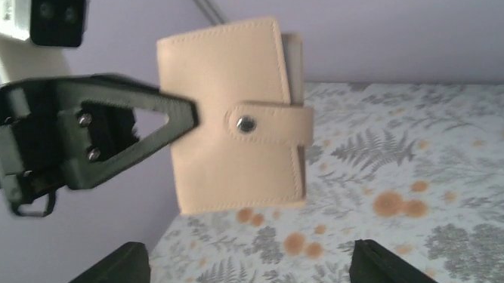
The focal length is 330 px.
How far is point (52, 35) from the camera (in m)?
0.19
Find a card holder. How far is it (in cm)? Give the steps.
Pixel: (237, 157)
Edge pixels: (225, 25), (253, 206)
Apparent span = sqrt((253 - 225)**2 + (206 - 25)**2) = 183 px
Physical span ~ 10.2 cm
Distance = focal length * physical span / apparent span = 330 * 10.2 / 183 = 18.4 cm
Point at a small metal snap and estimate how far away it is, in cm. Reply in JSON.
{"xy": [246, 123], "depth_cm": 17.8}
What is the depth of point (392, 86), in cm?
66.4
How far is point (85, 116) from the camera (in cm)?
18.6
